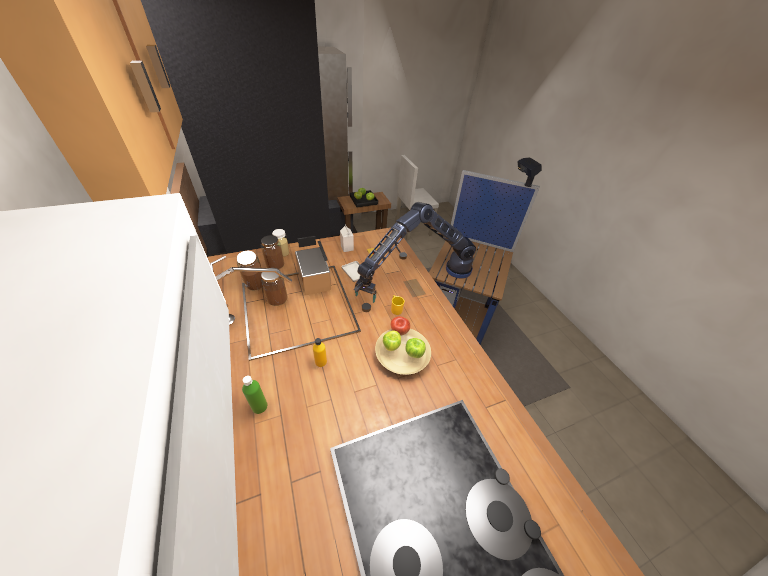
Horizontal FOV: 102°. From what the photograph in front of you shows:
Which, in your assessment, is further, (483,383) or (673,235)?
(673,235)

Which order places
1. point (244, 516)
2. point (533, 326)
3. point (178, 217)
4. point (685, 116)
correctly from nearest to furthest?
point (178, 217), point (244, 516), point (685, 116), point (533, 326)

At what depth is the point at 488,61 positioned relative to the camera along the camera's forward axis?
3573mm

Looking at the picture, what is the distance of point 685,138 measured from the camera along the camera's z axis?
2.09 m

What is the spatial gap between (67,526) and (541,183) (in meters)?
3.77

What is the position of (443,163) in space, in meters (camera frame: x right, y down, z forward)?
(0.855, -1.788, 4.462)

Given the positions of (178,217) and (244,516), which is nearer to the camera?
(178,217)

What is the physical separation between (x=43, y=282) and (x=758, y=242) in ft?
10.05

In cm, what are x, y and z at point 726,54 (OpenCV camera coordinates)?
(202.6, -138.1, 183.7)

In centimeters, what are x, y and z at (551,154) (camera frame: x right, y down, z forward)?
(165.1, -131.6, 306.1)

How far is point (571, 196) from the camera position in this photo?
2954mm

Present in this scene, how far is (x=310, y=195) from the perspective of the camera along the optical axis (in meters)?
3.08

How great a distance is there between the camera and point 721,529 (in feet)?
6.61

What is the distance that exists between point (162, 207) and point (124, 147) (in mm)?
851

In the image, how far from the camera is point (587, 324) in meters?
3.08

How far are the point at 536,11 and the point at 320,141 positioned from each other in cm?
236.5

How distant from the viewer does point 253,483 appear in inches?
49.92

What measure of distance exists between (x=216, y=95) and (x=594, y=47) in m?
2.98

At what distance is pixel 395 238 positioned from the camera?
1.79 meters

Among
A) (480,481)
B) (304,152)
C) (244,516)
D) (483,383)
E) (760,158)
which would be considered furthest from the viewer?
(304,152)

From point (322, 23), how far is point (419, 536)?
12.529 ft

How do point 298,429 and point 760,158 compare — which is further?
point 760,158

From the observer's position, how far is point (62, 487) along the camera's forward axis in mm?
218
